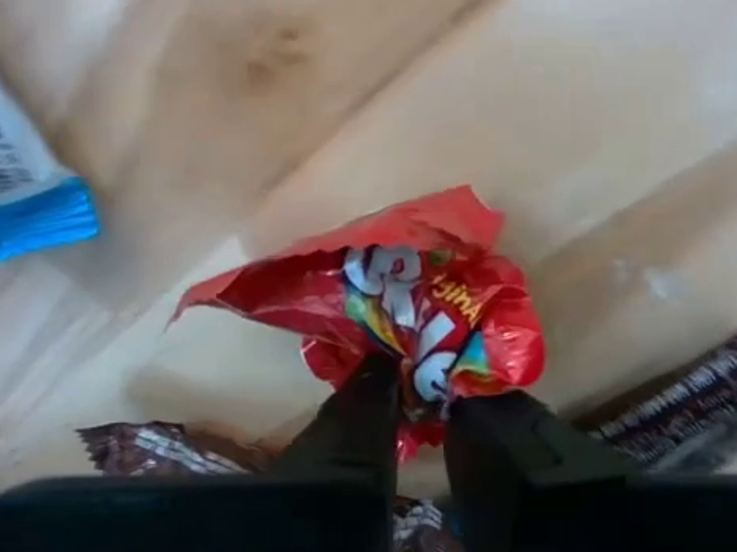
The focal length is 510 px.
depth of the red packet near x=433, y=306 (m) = 0.088
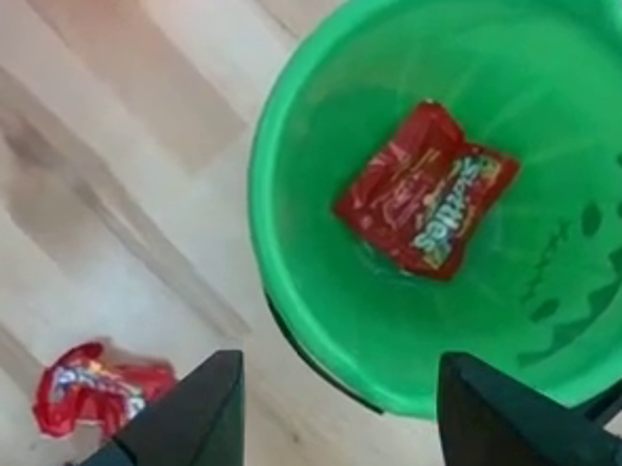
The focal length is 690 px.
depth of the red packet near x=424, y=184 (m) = 0.364
